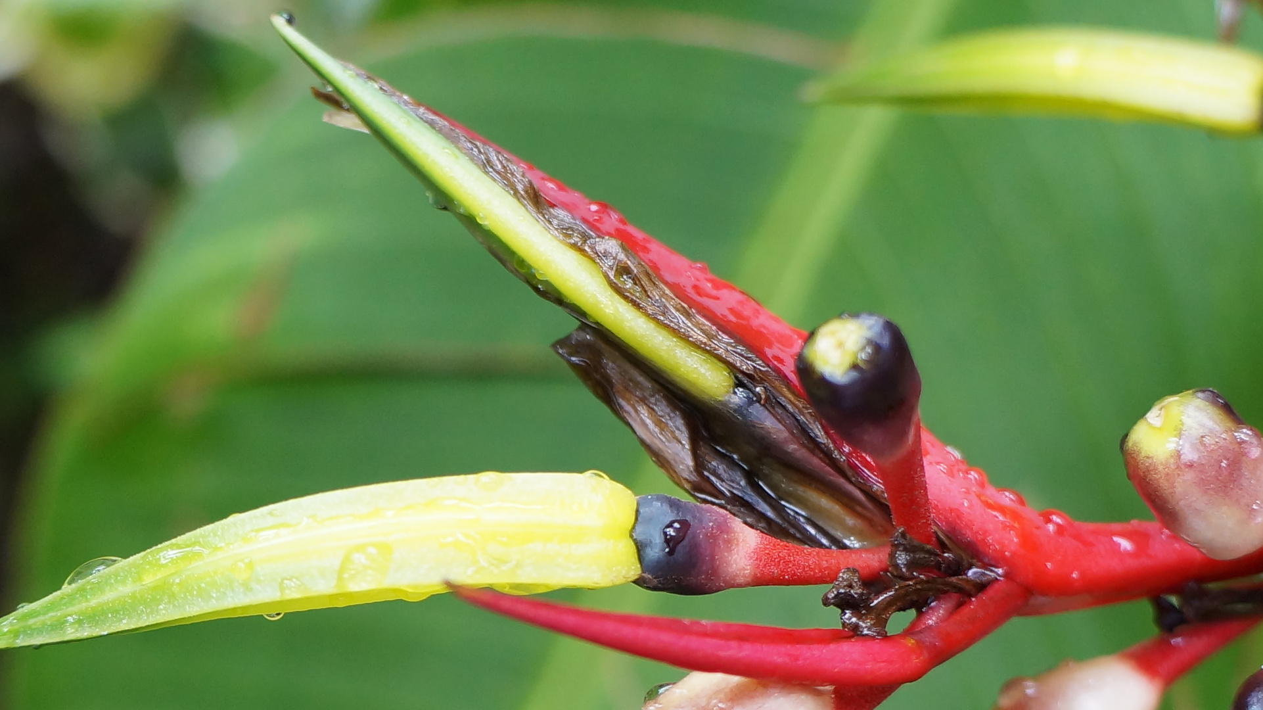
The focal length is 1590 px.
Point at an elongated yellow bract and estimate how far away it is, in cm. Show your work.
Location: (514, 225)
Opposite edges: (272, 20), (723, 396)
Apparent size = √((723 − 272)² + (396 − 20)²) = 587 px
True size ≈ 4.0 cm
Distance from the camera = focal length × true size ÷ apparent size = 1590 × 4.0 ÷ 587 = 10.8 cm
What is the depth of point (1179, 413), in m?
0.12
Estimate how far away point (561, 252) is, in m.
0.11
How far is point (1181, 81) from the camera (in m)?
0.13
